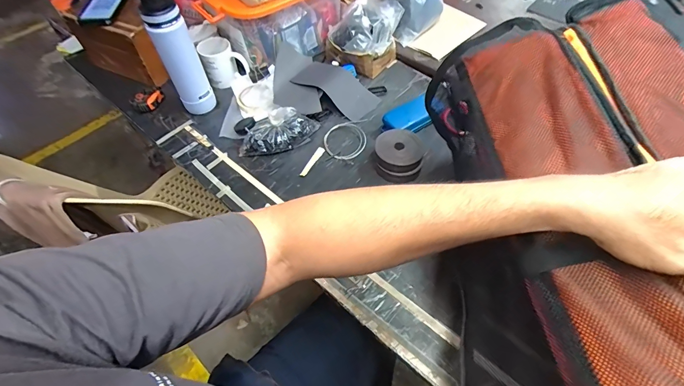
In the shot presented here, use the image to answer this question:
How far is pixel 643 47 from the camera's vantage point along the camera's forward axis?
388 mm

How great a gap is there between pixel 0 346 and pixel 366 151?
0.630 m

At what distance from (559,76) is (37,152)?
2.512 metres

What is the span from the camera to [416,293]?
0.563m

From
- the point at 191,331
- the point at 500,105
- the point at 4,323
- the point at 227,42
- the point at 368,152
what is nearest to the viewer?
the point at 4,323

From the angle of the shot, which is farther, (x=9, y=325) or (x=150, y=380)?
(x=150, y=380)

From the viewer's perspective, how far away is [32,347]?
7.06 inches

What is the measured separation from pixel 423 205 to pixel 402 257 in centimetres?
5.5

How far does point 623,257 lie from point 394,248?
0.171 metres

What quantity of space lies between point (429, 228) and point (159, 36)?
2.234 ft

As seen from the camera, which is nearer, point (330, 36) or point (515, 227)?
point (515, 227)

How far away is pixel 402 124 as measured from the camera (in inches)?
28.88

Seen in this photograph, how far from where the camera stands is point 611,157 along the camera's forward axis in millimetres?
328

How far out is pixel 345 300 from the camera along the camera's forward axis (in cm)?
55.8

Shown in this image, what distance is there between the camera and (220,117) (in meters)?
0.834

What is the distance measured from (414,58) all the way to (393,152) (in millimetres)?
392

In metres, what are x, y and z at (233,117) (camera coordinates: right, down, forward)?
(-0.261, -0.182, 0.811)

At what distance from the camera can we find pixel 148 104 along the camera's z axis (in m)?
0.835

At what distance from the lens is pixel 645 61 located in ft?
1.245

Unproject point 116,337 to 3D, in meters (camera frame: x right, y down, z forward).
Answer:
(-0.144, 0.092, 0.214)

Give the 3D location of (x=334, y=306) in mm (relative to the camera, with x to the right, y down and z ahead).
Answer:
(-13, 204, 606)

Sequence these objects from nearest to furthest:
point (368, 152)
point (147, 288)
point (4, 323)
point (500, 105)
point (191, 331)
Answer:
1. point (4, 323)
2. point (147, 288)
3. point (191, 331)
4. point (500, 105)
5. point (368, 152)

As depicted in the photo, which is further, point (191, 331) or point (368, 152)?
point (368, 152)
